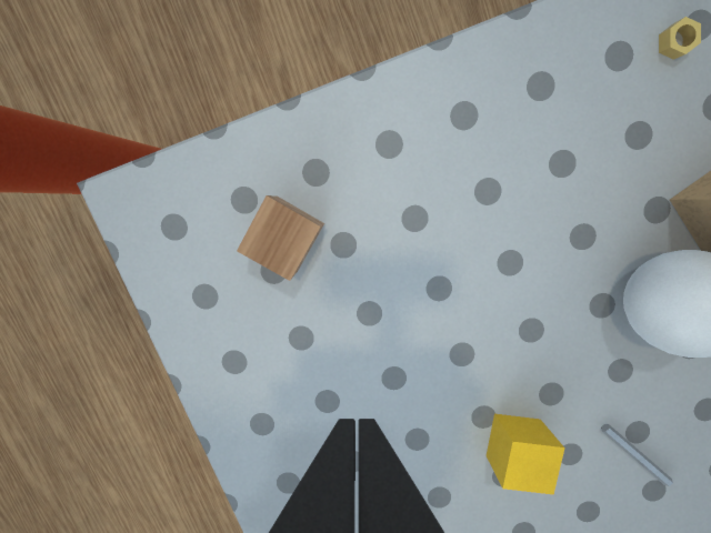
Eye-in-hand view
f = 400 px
[INFO] the block at (280,237) range from camera: 20.6 centimetres
[INFO] point (387,329) range from camera: 24.4 centimetres
[INFO] the ball at (672,302) range from camera: 19.5 centimetres
[INFO] point (59,461) range from camera: 100.8 centimetres
[INFO] the nut at (688,34) range from camera: 21.4 centimetres
[INFO] point (51,321) range from camera: 94.8 centimetres
[INFO] point (473,438) depth: 25.6 centimetres
